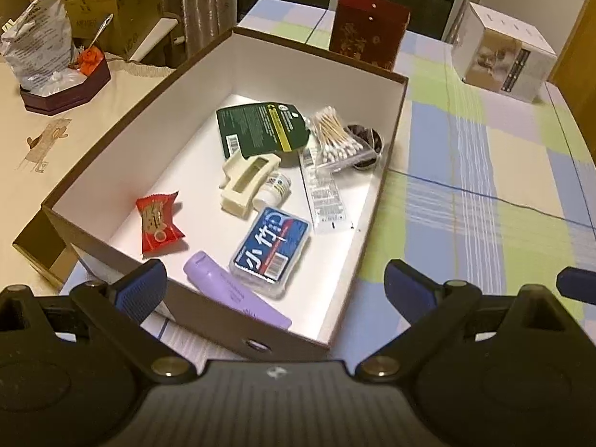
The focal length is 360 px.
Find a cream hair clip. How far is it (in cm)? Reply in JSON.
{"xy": [246, 185], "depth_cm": 41.5}
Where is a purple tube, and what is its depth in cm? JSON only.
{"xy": [230, 291], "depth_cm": 31.3}
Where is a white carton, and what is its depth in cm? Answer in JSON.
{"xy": [503, 62], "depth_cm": 58.6}
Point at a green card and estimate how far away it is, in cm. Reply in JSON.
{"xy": [262, 127], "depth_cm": 45.2}
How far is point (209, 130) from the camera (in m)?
0.485
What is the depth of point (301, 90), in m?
0.491
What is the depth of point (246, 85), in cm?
52.3
